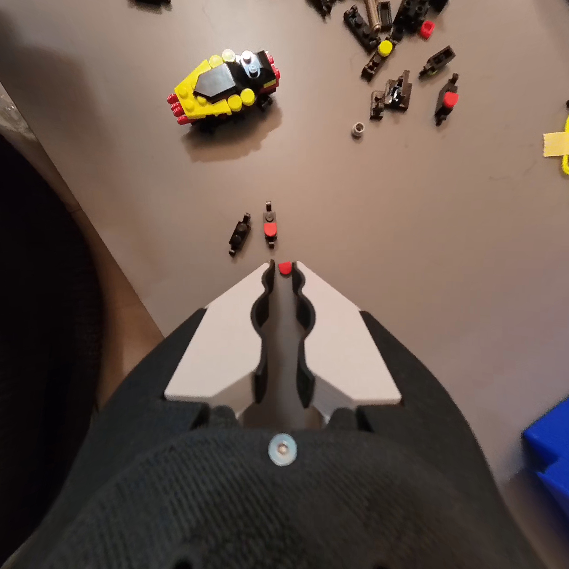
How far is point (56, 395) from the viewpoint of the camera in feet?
0.52

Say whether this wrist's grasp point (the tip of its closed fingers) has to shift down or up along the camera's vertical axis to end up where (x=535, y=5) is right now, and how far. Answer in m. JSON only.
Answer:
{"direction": "up", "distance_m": 0.171}

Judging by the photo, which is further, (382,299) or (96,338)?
(96,338)

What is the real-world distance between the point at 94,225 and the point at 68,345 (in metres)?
0.09

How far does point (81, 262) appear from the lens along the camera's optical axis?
17.9 cm

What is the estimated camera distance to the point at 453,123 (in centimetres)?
15.9

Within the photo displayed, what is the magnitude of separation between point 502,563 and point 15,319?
21.6 cm

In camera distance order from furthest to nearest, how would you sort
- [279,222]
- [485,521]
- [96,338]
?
[96,338], [279,222], [485,521]

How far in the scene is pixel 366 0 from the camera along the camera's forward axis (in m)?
0.15

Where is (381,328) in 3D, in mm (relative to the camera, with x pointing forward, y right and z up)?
(86, 35, -16)

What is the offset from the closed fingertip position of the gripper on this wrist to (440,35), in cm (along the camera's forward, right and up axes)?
(0.5, 10.3, 15.0)

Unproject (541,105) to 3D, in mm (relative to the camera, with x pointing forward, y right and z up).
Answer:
(160, 172, 120)

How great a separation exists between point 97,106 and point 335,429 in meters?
0.22

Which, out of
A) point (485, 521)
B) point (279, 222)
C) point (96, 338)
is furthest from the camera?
point (96, 338)

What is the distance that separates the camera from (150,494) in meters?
0.04

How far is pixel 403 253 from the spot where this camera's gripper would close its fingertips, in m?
0.08

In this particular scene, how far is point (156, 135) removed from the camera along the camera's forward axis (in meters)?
0.15

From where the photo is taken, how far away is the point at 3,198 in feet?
0.49

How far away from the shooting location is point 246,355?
0.07 meters

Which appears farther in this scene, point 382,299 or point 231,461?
point 382,299

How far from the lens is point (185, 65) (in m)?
0.15

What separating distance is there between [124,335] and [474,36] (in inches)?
13.19

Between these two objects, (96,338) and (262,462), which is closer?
(262,462)

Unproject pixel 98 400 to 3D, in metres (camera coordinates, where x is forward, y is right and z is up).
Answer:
(0.196, -0.153, -0.095)

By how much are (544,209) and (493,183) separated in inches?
1.54

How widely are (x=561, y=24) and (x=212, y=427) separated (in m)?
0.31

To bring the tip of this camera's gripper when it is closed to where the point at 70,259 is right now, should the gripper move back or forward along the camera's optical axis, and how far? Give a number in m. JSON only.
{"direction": "forward", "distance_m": 0.020}
